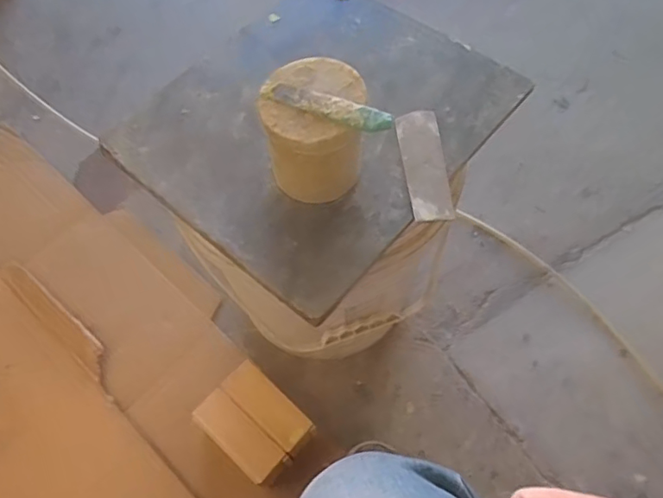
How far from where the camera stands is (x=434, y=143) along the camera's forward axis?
0.52m

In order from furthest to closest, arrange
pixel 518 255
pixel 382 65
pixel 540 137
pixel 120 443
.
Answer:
1. pixel 540 137
2. pixel 518 255
3. pixel 120 443
4. pixel 382 65

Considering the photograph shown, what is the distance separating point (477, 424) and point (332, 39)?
0.53 metres

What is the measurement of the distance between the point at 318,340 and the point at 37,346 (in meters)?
0.45

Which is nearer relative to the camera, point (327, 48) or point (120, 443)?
point (327, 48)

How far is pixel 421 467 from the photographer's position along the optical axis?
375 mm

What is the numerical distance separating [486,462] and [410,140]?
460mm

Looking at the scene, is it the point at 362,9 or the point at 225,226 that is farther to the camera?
the point at 362,9

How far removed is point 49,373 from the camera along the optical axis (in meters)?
0.81

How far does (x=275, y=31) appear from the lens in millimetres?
594

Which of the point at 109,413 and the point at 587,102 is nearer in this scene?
the point at 109,413

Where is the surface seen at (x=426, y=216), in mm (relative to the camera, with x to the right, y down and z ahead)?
(83, -28, 489)

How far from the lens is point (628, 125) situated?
3.367 ft

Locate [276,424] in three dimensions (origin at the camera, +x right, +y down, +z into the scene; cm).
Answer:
(-6.9, 22.1, 70.8)

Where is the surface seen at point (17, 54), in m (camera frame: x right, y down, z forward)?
(-0.613, -0.379, 1.095)

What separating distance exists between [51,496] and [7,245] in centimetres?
39.9

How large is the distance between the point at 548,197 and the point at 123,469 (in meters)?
0.77

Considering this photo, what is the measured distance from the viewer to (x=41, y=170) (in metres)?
0.99

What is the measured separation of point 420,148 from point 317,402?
424mm

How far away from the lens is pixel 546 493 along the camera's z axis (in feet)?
0.94

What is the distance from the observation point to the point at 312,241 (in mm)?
481

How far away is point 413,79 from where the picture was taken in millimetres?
559

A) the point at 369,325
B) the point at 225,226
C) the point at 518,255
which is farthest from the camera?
the point at 518,255
